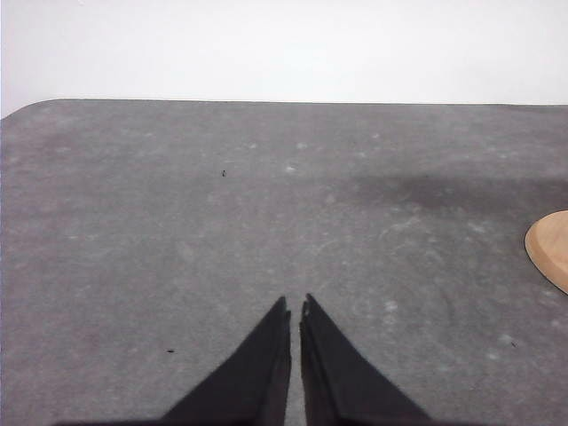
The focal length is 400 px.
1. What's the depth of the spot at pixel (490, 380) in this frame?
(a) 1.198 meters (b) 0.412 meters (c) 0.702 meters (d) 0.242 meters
d
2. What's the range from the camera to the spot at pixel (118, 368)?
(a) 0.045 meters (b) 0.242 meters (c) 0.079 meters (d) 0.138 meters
b
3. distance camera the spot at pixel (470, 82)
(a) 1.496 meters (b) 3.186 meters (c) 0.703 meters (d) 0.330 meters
c
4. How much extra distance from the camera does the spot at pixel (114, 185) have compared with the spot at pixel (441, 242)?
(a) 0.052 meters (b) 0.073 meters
b
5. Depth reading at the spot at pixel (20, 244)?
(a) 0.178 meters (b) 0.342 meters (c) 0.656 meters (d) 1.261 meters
b
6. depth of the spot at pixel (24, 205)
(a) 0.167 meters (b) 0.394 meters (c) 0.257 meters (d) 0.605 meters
b
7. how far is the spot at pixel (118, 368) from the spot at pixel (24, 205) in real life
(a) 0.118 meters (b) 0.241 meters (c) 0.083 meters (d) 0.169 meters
b
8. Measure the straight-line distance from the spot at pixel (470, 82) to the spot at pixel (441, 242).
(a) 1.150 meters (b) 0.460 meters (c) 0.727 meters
b
